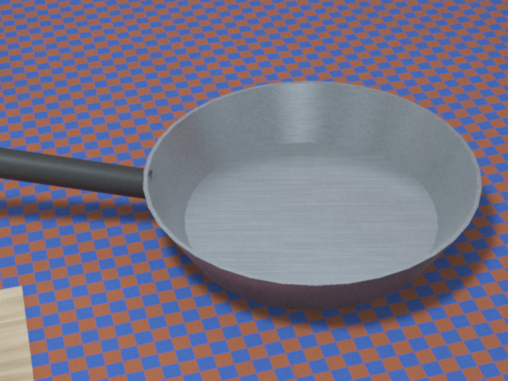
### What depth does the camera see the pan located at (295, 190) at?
32.4 inches.

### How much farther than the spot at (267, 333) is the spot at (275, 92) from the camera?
6.1 inches.

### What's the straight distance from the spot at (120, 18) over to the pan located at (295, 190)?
12.7 inches.

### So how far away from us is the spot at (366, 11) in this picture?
41.3 inches.

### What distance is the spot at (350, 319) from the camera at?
28.3 inches.

